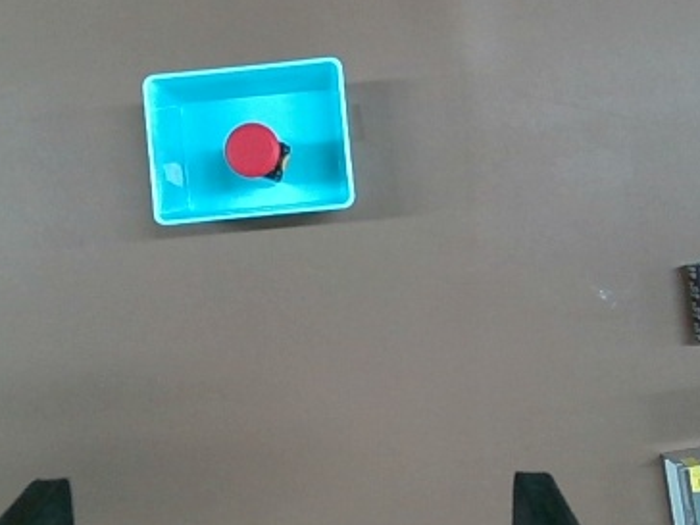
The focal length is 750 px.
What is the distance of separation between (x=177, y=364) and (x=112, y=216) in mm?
131

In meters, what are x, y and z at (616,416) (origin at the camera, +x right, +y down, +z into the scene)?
(0.211, 0.121, 0.600)

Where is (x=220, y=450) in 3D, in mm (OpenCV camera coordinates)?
(-104, 150, 607)

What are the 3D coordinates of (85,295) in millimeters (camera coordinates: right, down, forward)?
(-214, 26, 604)

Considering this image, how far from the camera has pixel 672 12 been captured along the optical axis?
1.921 feet

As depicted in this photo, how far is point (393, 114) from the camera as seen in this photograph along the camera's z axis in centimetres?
59.3

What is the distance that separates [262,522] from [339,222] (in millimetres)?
247

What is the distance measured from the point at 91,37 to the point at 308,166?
208mm

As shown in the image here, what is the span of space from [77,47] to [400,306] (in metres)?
0.337

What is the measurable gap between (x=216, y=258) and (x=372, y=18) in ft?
0.758

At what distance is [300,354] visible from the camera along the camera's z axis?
0.603m

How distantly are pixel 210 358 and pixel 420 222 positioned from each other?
0.658ft

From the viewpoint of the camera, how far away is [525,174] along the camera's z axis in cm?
59.3

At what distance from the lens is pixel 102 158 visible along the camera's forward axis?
599 mm

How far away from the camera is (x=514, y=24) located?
58.8 centimetres

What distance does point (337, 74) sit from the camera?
53.4cm

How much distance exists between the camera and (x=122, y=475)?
1.997 feet

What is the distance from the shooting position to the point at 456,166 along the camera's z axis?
1.949ft
